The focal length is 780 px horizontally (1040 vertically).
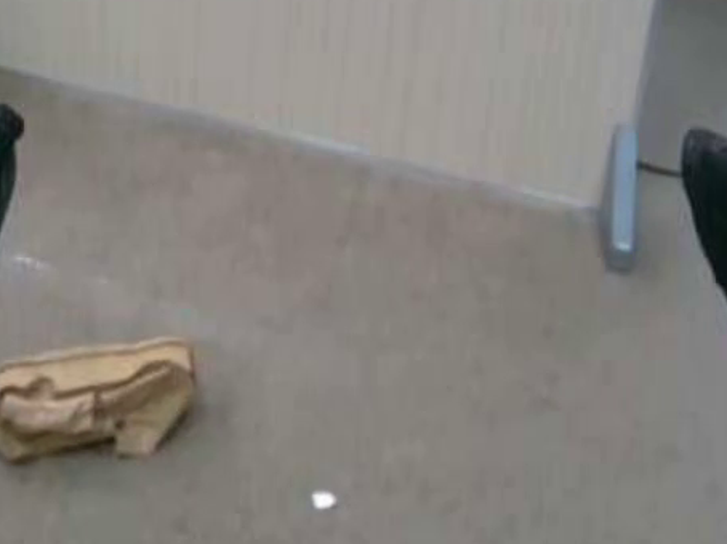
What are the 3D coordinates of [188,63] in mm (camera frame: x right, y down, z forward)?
(-271, -241, 1184)

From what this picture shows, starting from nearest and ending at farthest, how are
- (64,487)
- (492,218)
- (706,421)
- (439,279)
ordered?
(64,487) < (706,421) < (439,279) < (492,218)

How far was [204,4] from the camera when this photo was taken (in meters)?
1.151

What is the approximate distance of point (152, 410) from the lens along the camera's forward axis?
68.1cm

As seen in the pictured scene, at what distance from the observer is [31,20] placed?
1194mm

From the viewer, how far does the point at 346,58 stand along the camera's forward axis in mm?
1149

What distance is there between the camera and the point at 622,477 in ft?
2.511

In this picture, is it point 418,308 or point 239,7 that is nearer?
point 418,308

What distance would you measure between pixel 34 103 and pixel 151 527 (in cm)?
72.7

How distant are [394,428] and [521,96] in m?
0.515

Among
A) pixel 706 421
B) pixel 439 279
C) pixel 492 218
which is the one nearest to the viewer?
pixel 706 421

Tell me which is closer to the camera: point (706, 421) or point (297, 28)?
point (706, 421)

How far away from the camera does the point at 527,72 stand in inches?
44.25

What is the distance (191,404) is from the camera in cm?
74.1

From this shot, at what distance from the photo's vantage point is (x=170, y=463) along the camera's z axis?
0.681 meters

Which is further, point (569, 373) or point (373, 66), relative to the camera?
point (373, 66)

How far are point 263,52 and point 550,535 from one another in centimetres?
69.4

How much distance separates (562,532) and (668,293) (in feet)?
1.372

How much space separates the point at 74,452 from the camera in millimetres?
670

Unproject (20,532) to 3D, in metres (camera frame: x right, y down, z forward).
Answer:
(-0.265, 0.150, 0.603)

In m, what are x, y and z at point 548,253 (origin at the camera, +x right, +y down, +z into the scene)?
(0.240, -0.020, 1.064)

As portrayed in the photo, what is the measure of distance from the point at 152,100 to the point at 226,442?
2.061ft

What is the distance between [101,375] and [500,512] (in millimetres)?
354
